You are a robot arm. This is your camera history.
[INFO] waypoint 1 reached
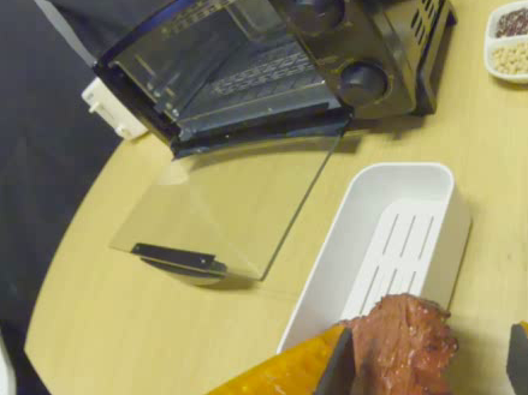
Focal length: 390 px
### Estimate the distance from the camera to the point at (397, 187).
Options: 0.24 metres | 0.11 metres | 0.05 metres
0.24 metres

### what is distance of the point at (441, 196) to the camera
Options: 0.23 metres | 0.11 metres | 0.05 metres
0.23 metres

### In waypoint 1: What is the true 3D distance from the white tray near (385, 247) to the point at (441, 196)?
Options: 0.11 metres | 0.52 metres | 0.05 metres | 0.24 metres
0.05 metres

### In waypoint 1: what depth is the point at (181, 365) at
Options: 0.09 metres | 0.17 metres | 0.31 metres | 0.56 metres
0.31 metres

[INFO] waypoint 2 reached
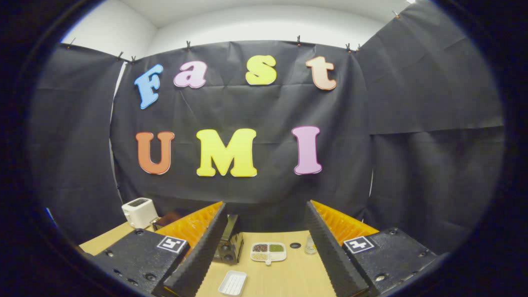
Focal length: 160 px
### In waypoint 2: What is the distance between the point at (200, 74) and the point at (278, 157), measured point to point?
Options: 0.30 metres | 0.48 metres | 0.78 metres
0.78 metres

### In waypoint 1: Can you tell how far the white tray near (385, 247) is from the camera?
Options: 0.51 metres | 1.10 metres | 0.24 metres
0.24 metres

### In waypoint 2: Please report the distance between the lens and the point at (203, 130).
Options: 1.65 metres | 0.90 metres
0.90 metres

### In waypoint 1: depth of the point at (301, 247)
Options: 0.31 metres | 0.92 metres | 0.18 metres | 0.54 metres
0.31 metres

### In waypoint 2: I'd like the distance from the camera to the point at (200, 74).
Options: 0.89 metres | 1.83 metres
0.89 metres

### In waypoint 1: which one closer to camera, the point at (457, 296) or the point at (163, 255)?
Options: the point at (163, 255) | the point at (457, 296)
the point at (457, 296)

